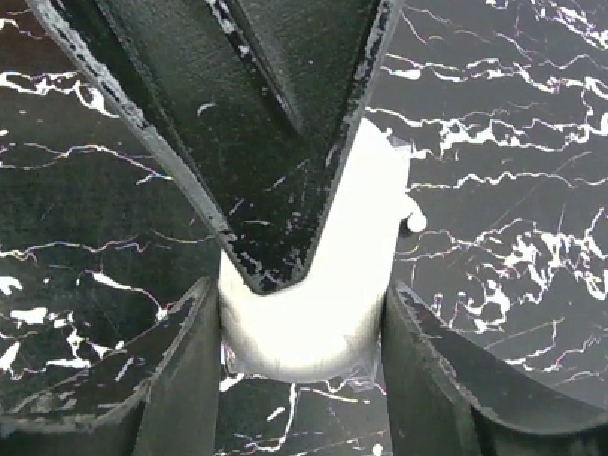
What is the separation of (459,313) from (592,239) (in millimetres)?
173

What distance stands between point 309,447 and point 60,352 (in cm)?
13.4

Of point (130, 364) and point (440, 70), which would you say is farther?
point (440, 70)

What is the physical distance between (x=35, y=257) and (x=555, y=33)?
51.9 cm

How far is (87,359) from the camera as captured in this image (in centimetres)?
27.2

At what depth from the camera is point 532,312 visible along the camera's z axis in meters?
0.419

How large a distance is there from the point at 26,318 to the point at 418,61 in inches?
13.17

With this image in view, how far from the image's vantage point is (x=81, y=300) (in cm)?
27.9

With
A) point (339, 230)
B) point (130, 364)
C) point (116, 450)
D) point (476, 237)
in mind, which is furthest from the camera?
point (476, 237)

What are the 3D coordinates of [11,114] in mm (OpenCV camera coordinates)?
(-148, -58, 293)

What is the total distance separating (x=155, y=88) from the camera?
10.2 cm

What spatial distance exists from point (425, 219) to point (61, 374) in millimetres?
247

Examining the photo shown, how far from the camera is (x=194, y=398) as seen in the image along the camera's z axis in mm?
109

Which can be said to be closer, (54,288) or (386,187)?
(386,187)

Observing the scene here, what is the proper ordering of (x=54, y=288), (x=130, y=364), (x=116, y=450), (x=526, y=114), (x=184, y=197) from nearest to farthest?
1. (x=116, y=450)
2. (x=130, y=364)
3. (x=54, y=288)
4. (x=184, y=197)
5. (x=526, y=114)

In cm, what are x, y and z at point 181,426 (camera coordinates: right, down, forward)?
(-2.1, 3.3, 9.8)

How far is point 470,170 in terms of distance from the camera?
440 mm

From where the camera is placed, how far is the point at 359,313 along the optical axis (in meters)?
0.133

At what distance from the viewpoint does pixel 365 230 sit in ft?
0.444

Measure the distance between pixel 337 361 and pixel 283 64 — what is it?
7.0cm

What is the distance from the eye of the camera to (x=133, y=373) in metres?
0.088

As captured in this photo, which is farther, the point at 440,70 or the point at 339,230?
the point at 440,70

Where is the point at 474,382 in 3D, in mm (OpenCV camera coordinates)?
(24, 22, 82)
